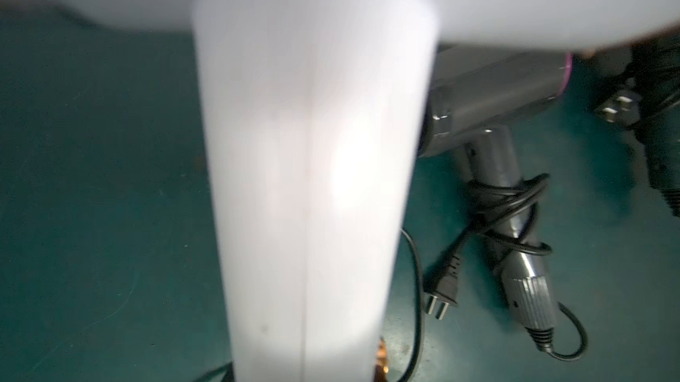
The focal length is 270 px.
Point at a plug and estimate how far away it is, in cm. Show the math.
Position in the image: (445, 276)
Endpoints: (439, 319), (451, 255)
Span in pixels = √((451 - 439)² + (319 - 255)²) = 65 px
Physical span ≈ 5.6 cm
Depth = focal length × physical span / span in pixels = 270 × 5.6 / 65 = 23.3 cm
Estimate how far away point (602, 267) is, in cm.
26.4
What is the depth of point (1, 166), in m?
0.210
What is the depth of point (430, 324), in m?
0.243
